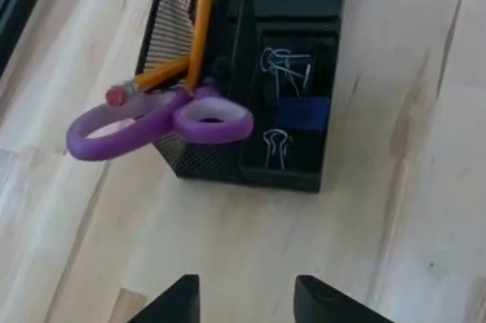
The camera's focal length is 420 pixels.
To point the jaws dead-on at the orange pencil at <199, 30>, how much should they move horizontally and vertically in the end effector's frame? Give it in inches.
0.7 in left; 3.0 in up
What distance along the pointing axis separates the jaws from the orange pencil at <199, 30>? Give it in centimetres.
18.0 cm
